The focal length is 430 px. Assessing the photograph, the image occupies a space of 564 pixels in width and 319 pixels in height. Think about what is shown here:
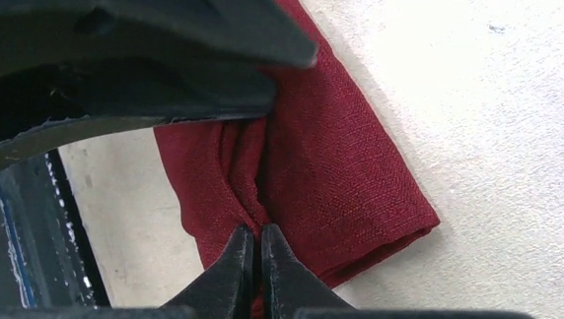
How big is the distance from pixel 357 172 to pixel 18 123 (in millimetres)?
110

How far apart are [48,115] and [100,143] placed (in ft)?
0.481

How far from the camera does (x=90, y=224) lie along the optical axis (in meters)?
0.260

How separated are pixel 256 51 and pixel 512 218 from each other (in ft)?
0.325

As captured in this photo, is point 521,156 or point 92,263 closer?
point 521,156

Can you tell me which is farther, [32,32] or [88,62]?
[88,62]

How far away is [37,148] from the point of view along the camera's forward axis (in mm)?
130

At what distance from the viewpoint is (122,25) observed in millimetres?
100

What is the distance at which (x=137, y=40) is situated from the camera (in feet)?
0.352

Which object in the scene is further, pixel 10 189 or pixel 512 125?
pixel 10 189

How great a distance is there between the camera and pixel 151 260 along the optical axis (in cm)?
22.9

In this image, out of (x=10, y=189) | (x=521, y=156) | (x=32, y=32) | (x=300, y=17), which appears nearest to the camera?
(x=32, y=32)

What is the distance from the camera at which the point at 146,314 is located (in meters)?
0.033

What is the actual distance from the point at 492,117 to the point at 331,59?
0.203 ft

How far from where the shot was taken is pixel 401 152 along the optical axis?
0.165 metres

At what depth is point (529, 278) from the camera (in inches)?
5.44

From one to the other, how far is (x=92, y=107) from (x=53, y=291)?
19.3cm

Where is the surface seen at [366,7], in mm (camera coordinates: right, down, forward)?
(34, -61, 179)

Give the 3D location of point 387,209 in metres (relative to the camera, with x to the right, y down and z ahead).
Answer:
(0.036, 0.017, 0.149)

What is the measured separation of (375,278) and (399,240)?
22 mm

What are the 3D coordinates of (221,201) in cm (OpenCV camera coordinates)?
(-2.5, 1.7, 17.4)

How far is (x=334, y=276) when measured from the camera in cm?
16.3

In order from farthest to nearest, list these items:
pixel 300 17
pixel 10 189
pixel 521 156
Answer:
1. pixel 10 189
2. pixel 300 17
3. pixel 521 156
